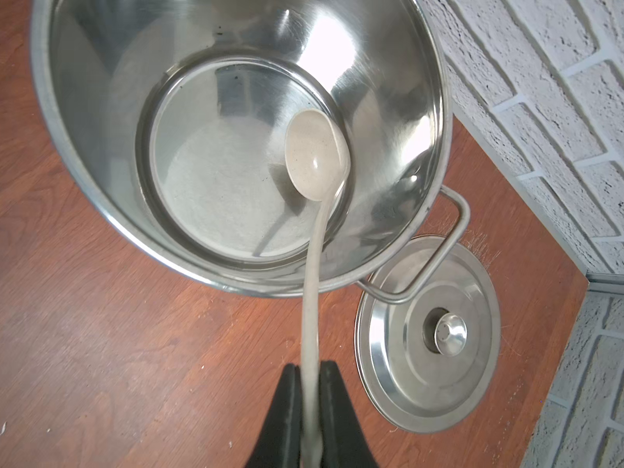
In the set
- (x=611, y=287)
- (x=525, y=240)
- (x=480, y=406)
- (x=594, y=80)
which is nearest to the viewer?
(x=594, y=80)

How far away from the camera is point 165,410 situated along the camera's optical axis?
0.928 ft

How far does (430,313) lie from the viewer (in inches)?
14.81

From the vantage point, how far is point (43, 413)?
0.251 m

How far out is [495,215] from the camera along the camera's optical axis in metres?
0.449

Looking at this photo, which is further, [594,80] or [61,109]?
[594,80]

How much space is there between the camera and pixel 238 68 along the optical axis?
0.314 meters

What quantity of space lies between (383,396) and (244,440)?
0.184 metres

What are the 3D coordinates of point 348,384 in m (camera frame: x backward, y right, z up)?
(-0.349, 0.048, -0.186)

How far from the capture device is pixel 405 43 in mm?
226

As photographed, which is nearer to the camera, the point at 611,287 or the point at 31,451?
the point at 31,451

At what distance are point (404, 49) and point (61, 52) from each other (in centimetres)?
24.1

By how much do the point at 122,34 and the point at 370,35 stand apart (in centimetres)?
21.0

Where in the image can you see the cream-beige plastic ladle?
(316,156)

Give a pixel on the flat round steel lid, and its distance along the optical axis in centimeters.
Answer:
(403,364), 35.9 centimeters

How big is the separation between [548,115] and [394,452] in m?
0.516

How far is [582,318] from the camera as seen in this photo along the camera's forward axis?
20.79 inches

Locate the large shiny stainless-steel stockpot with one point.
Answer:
(84, 101)

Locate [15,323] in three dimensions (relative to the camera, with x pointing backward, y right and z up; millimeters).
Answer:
(-248, -279, -78)

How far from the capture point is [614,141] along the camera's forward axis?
0.382 m
